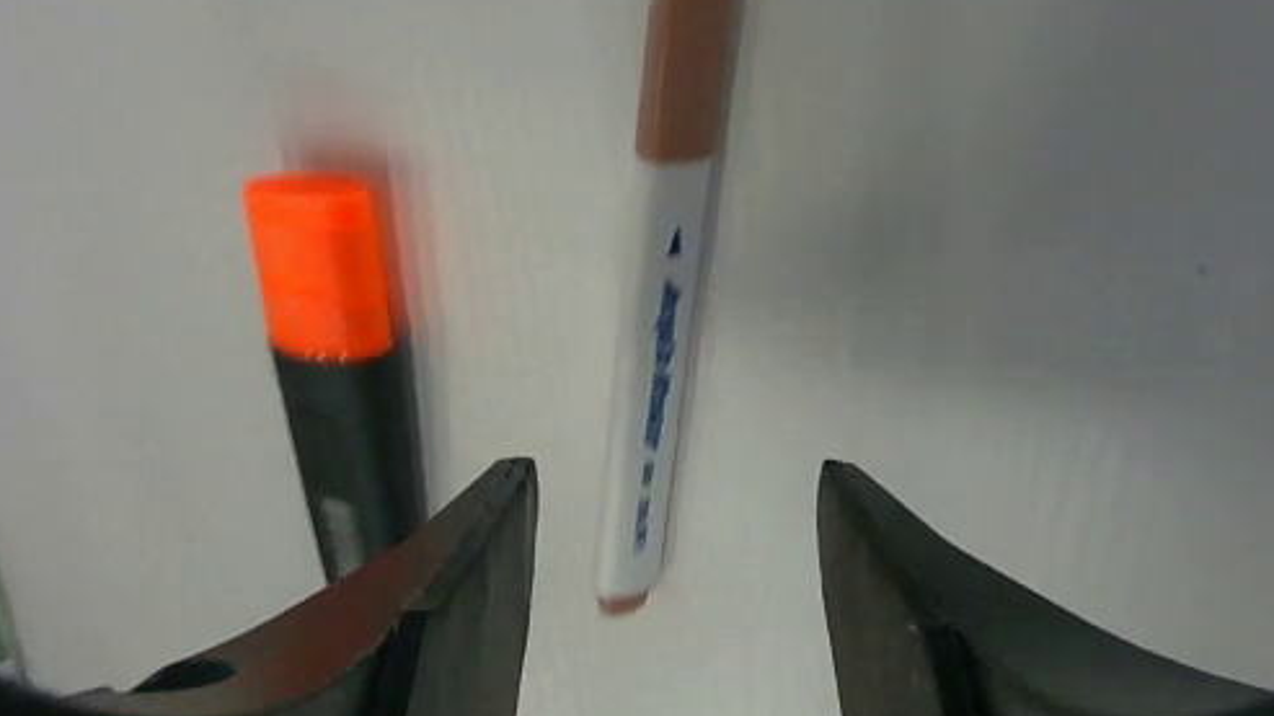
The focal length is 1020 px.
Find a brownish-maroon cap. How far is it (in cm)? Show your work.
Position in the image: (691, 11)
Edge pixels: (647, 52), (730, 61)
Size in pixels = sqrt((730 - 647)^2 + (61 - 52)^2) = 83 px
True size ≈ 1.2 cm
Depth = focal length * true size / size in pixels = 1020 * 1.2 / 83 = 14.7 cm
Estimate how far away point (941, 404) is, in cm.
16.5
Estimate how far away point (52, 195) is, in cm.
22.6
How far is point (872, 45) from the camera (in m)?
0.147
